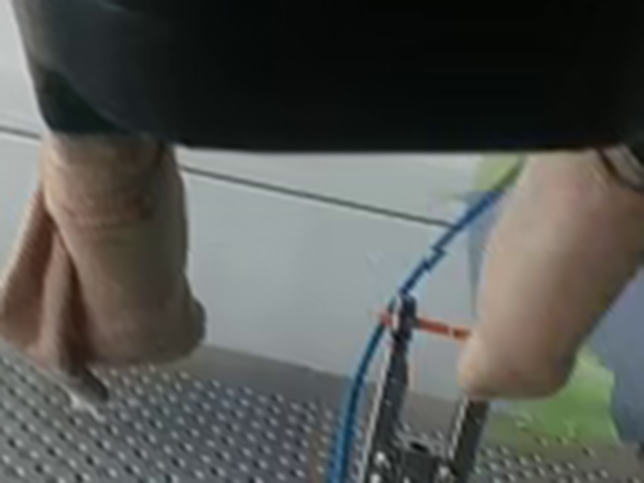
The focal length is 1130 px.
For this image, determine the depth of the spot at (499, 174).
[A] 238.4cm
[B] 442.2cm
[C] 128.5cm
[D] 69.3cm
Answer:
C
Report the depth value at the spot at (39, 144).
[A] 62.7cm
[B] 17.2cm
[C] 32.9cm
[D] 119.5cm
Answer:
D
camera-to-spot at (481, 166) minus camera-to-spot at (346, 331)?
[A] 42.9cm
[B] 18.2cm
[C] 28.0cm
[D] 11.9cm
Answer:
B
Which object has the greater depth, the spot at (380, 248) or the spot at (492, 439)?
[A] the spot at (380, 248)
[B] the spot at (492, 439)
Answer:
A
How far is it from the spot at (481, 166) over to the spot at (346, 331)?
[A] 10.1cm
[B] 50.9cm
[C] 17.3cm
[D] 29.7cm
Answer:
D
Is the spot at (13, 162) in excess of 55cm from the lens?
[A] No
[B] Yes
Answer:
B
